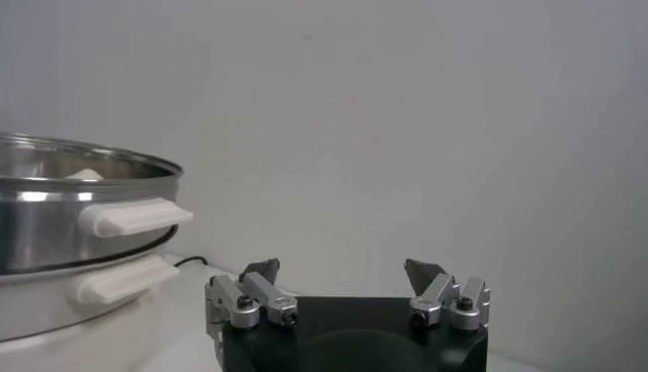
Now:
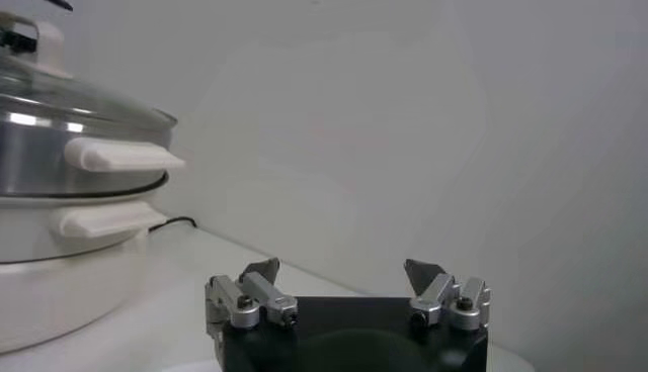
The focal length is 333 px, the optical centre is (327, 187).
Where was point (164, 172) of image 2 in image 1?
[174, 224]
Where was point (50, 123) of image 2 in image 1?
[60, 197]
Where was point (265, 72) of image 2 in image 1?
[262, 106]
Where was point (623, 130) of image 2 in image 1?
[622, 133]
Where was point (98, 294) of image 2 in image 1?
[118, 353]
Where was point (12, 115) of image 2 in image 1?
[23, 194]
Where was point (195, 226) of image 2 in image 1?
[206, 264]
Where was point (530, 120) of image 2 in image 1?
[528, 131]
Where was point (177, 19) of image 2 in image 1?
[172, 63]
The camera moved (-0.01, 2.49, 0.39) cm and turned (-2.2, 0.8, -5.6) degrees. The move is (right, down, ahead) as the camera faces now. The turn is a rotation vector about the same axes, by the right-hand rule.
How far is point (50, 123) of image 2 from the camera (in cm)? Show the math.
Match in image 1: (60, 197)
Lens distortion: small
Without the rotation = (60, 197) rotated by (2.2, -0.8, 5.6) degrees = (53, 158)
Disparity in y = 158 − 123 = 35 px
Pixels from centre = 158 − 187 = -29 px
Depth = (focal length × move down − pixels from centre × move ahead) / disparity = (333 × 2.49 − (-29) × 0.39) / 35 = (829.17 − (-11.31)) / 35 = 840.48 / 35 = 24.0 cm
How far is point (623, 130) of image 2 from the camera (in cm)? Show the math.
Match in image 1: (622, 133)
Lens distortion: small
Without the rotation = (622, 133) rotated by (2.2, -0.8, 5.6) degrees = (620, 149)
Disparity in y = 149 − 130 = 19 px
Pixels from centre = 149 − 187 = -38 px
Depth = (focal length × move down − pixels from centre × move ahead) / disparity = (333 × 2.49 − (-38) × 0.39) / 19 = (829.17 − (-14.82)) / 19 = 843.99 / 19 = 44.4 cm
